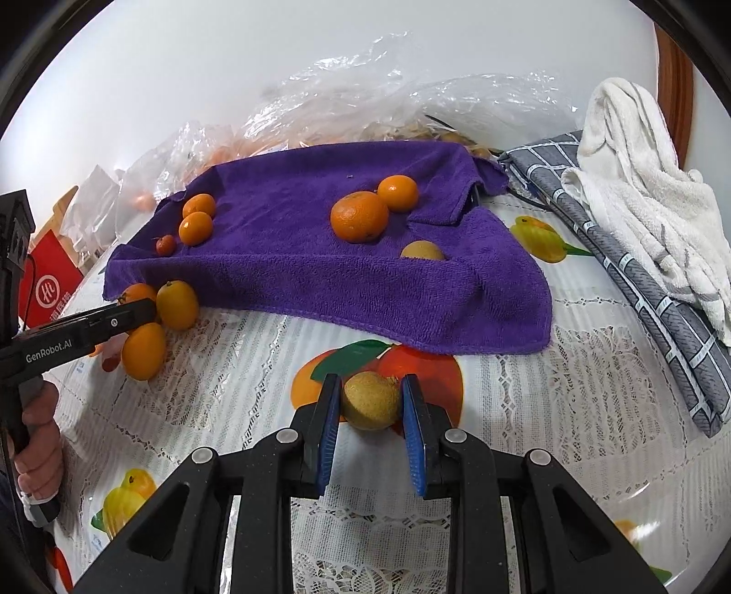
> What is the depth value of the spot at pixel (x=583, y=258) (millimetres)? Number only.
171
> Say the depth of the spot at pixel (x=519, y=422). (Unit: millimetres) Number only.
107
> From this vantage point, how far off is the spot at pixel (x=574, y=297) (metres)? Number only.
0.148
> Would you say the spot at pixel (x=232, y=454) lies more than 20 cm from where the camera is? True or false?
False
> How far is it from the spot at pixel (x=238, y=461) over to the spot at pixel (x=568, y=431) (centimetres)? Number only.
13.5
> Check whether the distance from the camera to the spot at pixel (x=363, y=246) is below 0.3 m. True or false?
True
